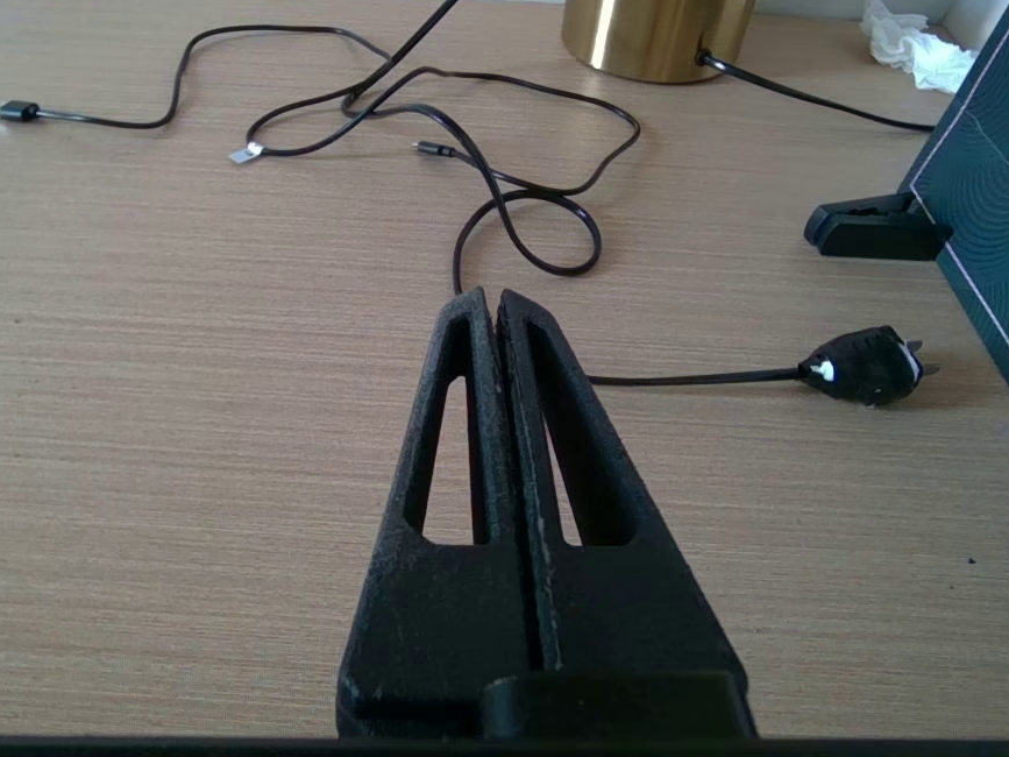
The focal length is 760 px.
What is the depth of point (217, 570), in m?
0.256
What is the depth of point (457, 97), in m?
0.466
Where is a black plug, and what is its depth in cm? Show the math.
Location: (864, 368)
Endpoints: (807, 383), (916, 357)
Size in pixels = sqrt((916 - 807)^2 + (383 - 357)^2) = 112 px
Actual size: about 4.8 cm
Depth = focal length * actual size / size in pixels = 760 * 4.8 / 112 = 32.6 cm
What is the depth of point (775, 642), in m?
0.246
